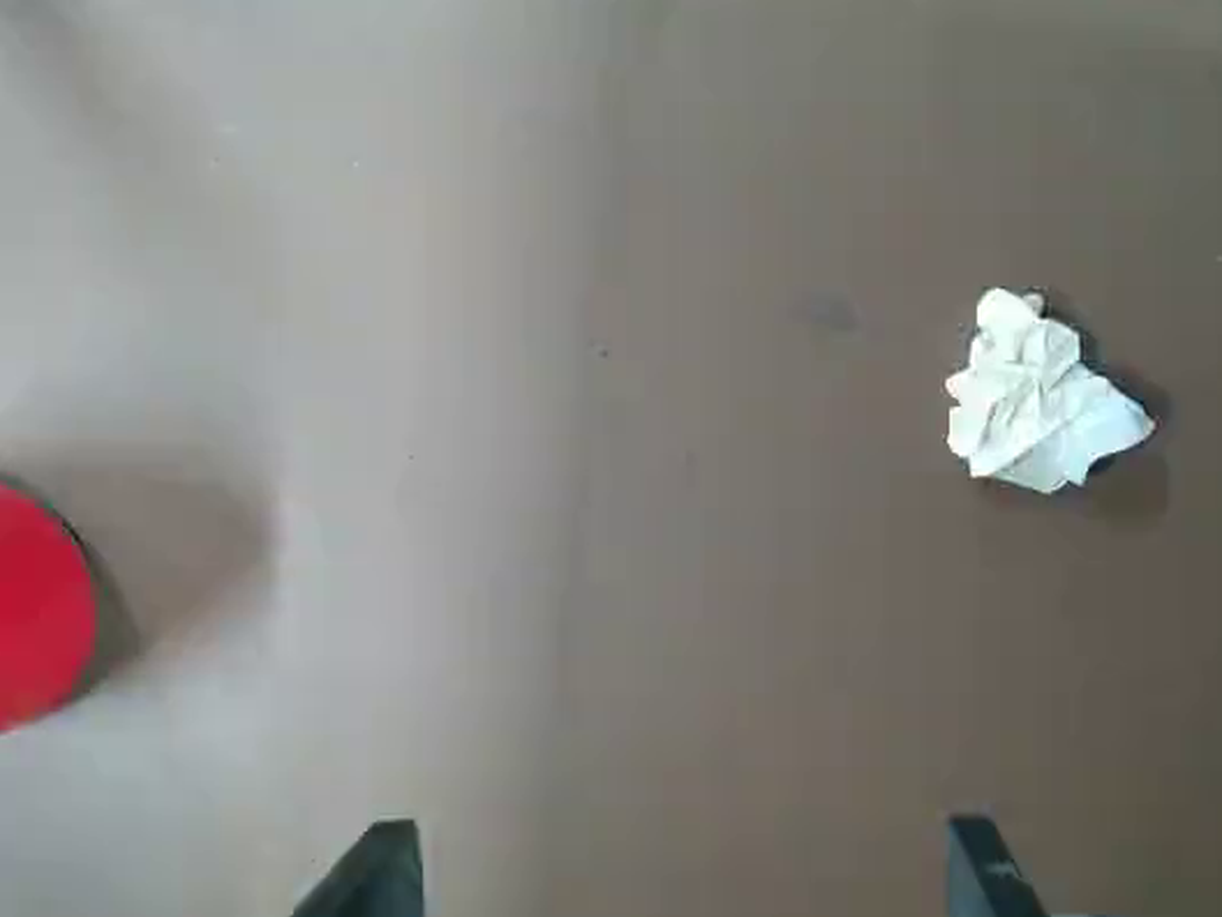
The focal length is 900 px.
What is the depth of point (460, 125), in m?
0.611
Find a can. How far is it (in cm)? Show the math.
Position in the image: (33, 622)
Edge pixels: (49, 509), (49, 712)
Size in pixels = 712 − 509 = 203 px
Real size ≈ 14.1 cm
Distance from the camera = focal length × real size / size in pixels = 900 × 14.1 / 203 = 62.5 cm
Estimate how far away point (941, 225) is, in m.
0.623
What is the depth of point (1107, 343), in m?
0.634
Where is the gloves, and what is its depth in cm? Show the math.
Position in the image: (1036, 398)
Edge pixels: (970, 342), (1088, 475)
Size in pixels = √((1088 − 970)² + (475 − 342)²) = 178 px
Real size ≈ 12.3 cm
Distance from the camera = focal length × real size / size in pixels = 900 × 12.3 / 178 = 62.2 cm
